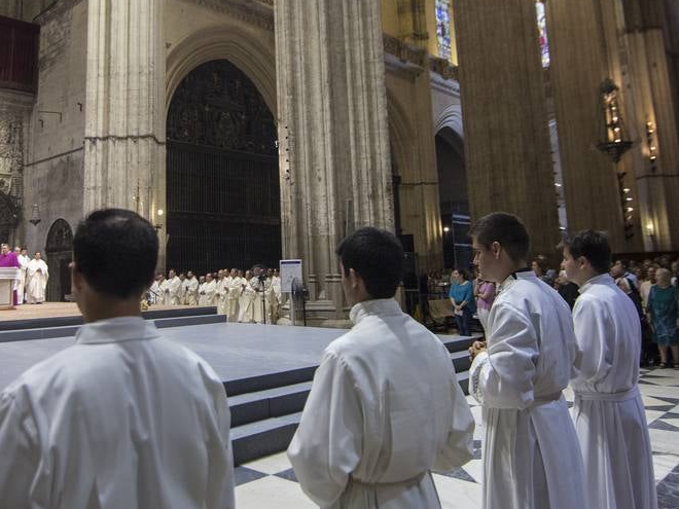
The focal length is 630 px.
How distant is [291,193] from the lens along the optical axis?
1017 cm

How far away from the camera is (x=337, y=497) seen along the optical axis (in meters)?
1.82

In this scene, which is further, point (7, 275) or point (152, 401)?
point (7, 275)

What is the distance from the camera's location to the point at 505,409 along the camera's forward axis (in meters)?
2.58

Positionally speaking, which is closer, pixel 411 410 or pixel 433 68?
pixel 411 410

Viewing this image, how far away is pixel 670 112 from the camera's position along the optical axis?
21.7 meters

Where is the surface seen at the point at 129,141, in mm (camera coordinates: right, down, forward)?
(-4679, -2509, 13300)

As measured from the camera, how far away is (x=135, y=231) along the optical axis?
1277 millimetres

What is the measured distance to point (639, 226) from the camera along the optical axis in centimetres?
2052

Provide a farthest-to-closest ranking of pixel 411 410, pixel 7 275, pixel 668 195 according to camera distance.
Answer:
pixel 668 195 > pixel 7 275 > pixel 411 410

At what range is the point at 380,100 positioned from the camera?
1031 cm

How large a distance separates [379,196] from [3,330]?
19.1ft

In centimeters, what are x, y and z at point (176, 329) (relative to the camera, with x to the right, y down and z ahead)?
(-247, 110, 942)

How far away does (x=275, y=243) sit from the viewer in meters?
18.1

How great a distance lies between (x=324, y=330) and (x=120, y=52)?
27.5 ft

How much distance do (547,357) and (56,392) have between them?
1855mm

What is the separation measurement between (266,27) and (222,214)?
5.67 meters

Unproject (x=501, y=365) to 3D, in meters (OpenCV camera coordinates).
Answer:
(0.54, 0.36, 2.34)

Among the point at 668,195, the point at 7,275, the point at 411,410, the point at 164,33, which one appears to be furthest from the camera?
the point at 668,195

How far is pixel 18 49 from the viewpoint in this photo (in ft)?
51.1

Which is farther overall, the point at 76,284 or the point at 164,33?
the point at 164,33

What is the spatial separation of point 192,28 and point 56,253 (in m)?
6.73

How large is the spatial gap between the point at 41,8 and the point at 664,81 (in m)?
19.9
